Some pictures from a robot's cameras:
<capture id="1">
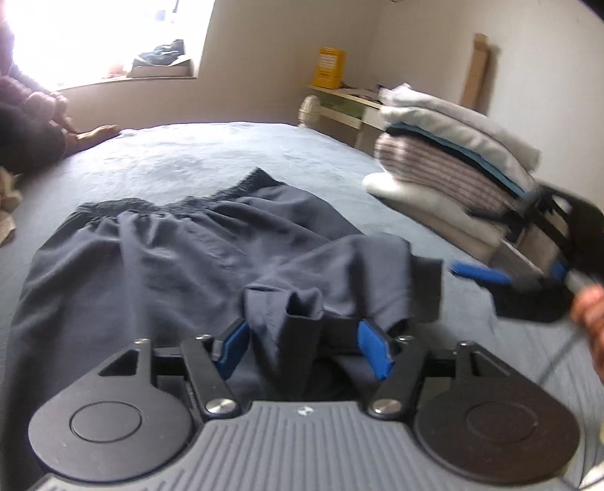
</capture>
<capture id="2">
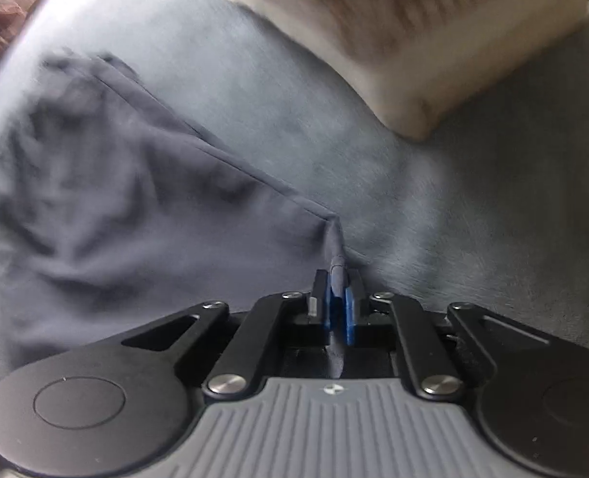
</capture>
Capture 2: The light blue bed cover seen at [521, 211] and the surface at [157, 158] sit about 24 cm from each other.
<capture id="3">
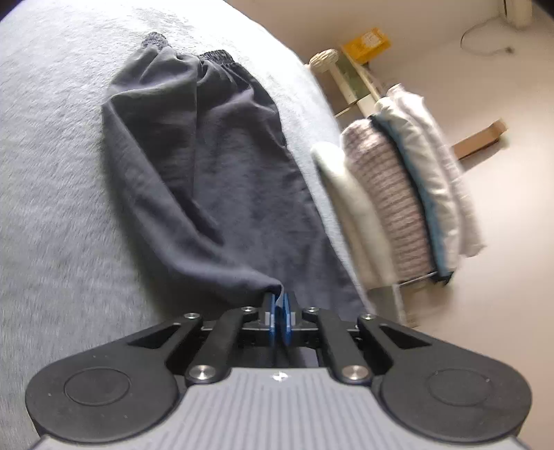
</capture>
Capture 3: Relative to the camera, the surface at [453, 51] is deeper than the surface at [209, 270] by 110 cm.
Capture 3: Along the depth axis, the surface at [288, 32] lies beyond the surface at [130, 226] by 104 cm.
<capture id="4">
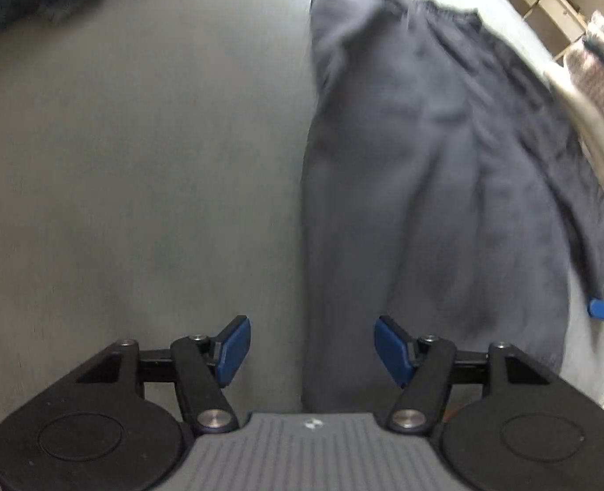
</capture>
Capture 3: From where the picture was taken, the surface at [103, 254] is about 15 cm away.
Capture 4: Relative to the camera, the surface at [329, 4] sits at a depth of 29 cm.
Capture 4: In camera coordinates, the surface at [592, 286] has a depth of 30 cm.
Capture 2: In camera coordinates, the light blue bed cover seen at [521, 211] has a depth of 19 cm.
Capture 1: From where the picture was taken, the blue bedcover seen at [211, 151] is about 57 cm away.
